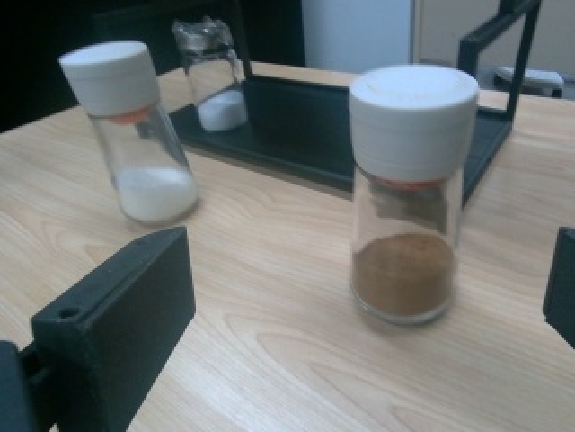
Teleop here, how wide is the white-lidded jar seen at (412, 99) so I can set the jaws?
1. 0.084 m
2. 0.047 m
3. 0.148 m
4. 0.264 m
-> 2.
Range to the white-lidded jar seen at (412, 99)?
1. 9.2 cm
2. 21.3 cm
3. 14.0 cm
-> 3.
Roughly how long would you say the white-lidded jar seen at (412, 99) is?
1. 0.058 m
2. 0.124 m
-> 2.
